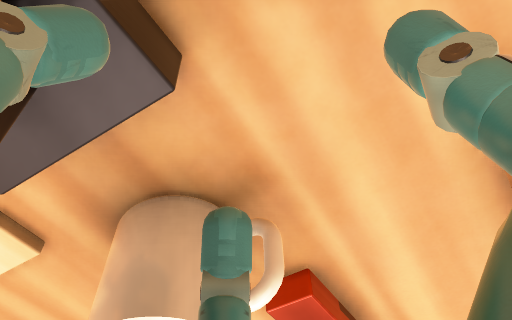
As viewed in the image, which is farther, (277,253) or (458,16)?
(277,253)

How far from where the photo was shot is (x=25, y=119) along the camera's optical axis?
209mm

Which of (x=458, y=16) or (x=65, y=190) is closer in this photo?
(x=458, y=16)

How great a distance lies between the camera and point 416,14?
11.2cm

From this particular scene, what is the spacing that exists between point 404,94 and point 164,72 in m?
0.131

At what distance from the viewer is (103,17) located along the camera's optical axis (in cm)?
17.9

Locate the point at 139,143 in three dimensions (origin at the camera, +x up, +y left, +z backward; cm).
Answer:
(1.0, 6.8, -26.4)

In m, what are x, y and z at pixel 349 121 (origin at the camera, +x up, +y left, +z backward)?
(0.022, -0.054, -0.257)

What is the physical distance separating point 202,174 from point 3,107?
0.634ft

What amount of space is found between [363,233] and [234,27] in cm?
17.7

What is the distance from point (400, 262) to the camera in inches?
13.47

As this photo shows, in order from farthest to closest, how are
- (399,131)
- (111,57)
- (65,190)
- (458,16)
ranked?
(65,190), (399,131), (458,16), (111,57)

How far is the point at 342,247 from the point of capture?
0.329 m

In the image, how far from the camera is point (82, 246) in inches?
12.66

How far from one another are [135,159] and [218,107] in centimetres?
6.4

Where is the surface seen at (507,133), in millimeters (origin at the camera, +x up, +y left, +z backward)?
(5, -44, -78)

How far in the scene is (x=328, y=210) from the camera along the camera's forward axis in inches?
11.96

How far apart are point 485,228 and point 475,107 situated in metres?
0.271

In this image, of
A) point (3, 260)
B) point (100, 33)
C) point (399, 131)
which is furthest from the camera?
point (3, 260)

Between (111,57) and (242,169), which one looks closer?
(111,57)

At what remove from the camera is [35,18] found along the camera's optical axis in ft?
0.323

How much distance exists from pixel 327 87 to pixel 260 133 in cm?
4.7

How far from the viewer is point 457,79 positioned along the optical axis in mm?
90
